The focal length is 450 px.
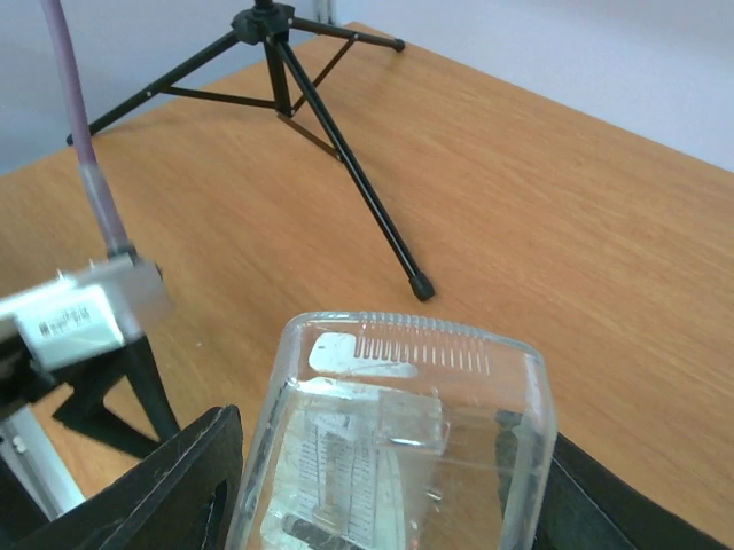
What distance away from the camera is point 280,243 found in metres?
0.465

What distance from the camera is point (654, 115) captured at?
0.560m

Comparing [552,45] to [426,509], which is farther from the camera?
[552,45]

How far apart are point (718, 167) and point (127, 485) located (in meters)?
0.685

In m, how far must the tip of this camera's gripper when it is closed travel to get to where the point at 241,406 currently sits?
0.285

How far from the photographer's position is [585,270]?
0.441 m

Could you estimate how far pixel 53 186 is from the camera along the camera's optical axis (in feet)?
1.708

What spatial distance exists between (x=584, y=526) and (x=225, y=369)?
13.82 inches

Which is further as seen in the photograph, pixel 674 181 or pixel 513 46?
pixel 513 46

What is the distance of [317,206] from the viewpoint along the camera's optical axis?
499mm

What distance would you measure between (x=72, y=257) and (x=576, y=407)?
48.7 cm

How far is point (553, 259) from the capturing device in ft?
1.478

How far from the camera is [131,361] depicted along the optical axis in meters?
0.244

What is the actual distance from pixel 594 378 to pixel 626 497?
0.353m

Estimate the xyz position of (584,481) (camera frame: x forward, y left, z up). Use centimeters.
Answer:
(6.1, -3.0, -2.9)

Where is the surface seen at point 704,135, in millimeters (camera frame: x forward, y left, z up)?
(534, -408, 163)

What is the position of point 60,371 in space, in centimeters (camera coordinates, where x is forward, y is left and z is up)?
(19.5, 13.3, -4.4)

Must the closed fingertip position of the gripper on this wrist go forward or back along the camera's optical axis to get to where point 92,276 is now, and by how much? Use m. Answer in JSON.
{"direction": "forward", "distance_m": 0.071}

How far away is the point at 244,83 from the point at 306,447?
0.699m

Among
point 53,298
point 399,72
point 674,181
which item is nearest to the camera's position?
point 53,298

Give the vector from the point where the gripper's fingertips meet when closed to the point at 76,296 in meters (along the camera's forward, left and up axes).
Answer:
(0.068, 0.106, 0.025)

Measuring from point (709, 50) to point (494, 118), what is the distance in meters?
0.236

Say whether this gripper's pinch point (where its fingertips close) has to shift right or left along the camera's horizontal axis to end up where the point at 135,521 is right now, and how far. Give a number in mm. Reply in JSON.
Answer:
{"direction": "left", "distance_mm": 29}

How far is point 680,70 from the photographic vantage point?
514 millimetres

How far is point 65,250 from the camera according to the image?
0.458m

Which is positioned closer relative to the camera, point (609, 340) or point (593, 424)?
point (593, 424)

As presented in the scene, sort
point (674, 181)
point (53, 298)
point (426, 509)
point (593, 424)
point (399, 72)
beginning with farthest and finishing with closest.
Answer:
point (399, 72) > point (674, 181) > point (593, 424) > point (53, 298) > point (426, 509)
